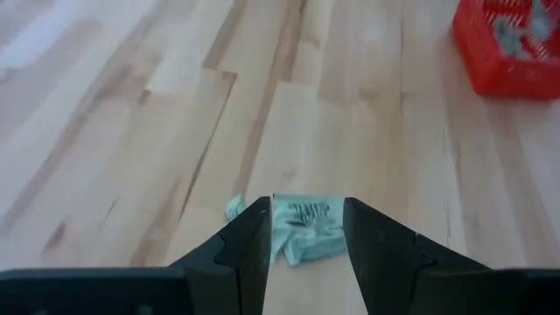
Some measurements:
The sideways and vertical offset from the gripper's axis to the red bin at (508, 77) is 21.3 cm right and 3.8 cm up.
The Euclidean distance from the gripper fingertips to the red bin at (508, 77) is 29.0 cm.
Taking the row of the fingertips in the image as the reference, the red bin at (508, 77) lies above it.
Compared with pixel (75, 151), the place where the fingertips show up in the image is lower.
